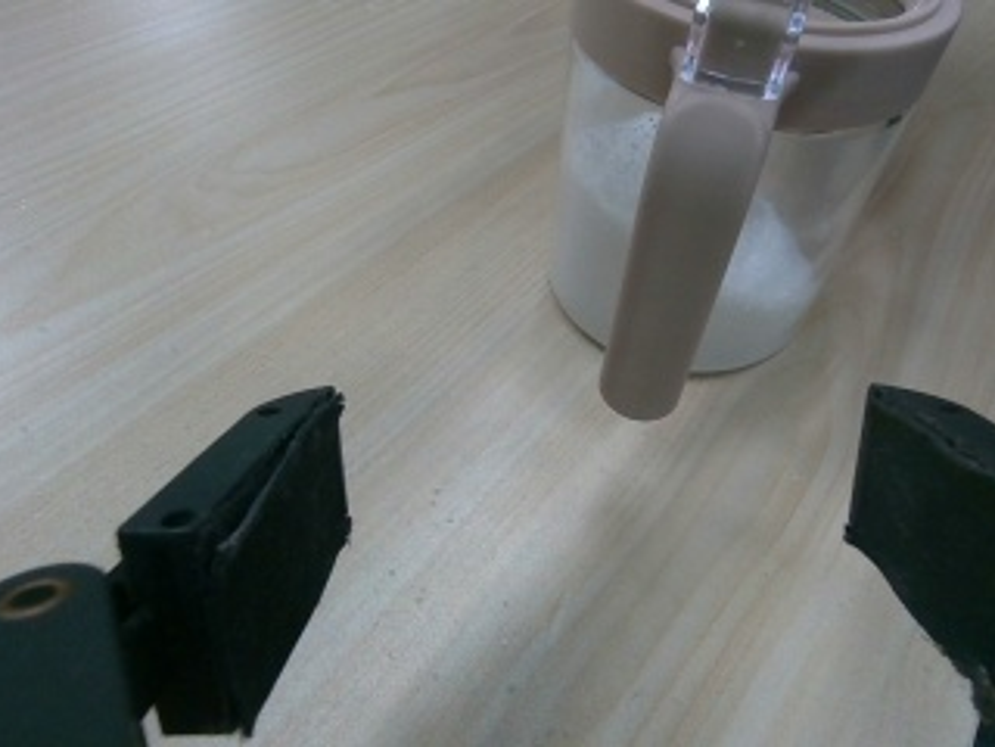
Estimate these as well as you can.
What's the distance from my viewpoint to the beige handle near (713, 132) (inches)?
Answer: Depth: 4.2 in.
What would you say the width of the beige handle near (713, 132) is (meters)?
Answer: Roughly 0.017 m.
